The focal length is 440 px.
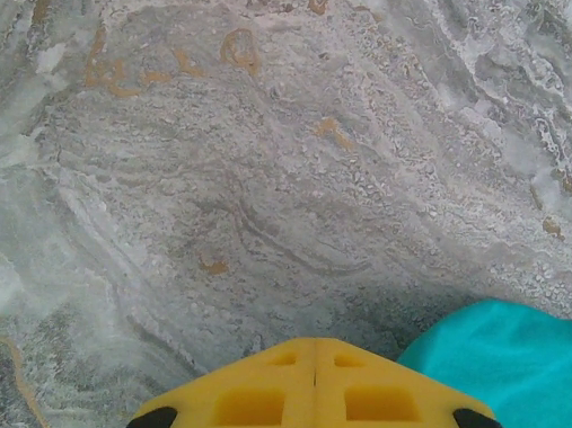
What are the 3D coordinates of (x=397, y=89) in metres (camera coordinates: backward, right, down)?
(-0.161, 0.042, -0.046)

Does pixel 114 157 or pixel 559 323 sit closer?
pixel 114 157

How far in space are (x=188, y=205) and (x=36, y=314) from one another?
59 millimetres

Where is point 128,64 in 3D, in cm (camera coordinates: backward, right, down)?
(-14.8, -5.3, -5.0)

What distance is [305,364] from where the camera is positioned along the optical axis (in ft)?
0.26

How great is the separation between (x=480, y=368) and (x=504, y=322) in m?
0.02

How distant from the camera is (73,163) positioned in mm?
146

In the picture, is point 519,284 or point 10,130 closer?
point 10,130

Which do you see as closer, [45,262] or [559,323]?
[45,262]

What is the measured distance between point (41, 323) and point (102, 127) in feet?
0.21

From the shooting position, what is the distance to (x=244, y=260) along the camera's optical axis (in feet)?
0.50

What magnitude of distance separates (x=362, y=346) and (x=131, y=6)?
14.2cm

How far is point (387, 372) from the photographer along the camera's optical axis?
0.241 feet

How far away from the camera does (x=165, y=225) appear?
5.90 inches

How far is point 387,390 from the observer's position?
0.07 m

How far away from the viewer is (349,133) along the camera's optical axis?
0.520 feet

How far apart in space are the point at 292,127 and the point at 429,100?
0.05m

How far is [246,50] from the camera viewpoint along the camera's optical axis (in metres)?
0.15

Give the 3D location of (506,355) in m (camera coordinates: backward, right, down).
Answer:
(-0.163, 0.083, 0.053)

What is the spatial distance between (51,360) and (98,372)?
0.049 ft

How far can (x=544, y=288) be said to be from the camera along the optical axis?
6.70 inches
